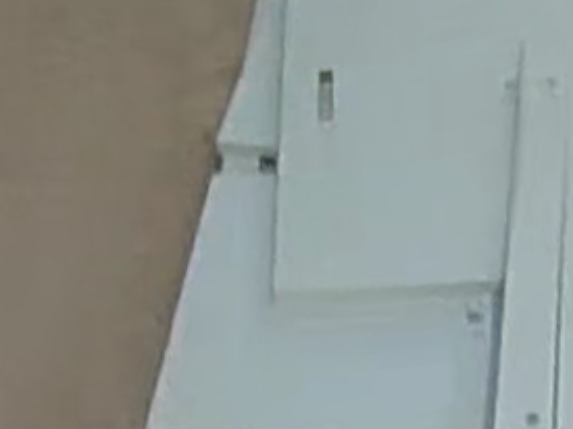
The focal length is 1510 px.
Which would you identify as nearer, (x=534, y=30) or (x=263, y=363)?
(x=263, y=363)

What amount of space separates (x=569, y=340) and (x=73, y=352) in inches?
23.59

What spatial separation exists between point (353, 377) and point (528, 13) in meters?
0.554

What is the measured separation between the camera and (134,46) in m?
2.218

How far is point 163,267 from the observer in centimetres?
177.7

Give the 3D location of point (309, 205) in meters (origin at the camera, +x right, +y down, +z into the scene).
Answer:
(0.024, -0.010, 1.568)

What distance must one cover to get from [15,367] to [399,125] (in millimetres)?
502

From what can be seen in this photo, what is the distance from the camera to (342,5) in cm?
179.2

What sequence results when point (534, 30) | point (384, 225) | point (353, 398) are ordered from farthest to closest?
point (534, 30) → point (384, 225) → point (353, 398)

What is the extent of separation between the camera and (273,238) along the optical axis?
1.536 meters

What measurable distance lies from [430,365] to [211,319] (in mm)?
221

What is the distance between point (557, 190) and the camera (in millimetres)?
1524

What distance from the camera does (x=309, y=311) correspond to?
4.798ft

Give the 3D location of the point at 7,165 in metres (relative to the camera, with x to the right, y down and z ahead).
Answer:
(-0.363, -0.063, 2.019)

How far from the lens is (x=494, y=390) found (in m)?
1.345

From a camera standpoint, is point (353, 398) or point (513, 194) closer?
point (353, 398)

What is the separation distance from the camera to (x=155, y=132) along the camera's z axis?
1981mm

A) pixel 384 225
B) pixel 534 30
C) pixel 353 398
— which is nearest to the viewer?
pixel 353 398

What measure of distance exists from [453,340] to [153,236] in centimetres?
52.7

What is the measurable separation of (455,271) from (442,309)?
0.050 metres

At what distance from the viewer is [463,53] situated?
1.703 meters

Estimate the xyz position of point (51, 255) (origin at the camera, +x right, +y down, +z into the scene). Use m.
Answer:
(-0.283, 0.050, 1.854)

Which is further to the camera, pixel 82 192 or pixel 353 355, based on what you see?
pixel 82 192
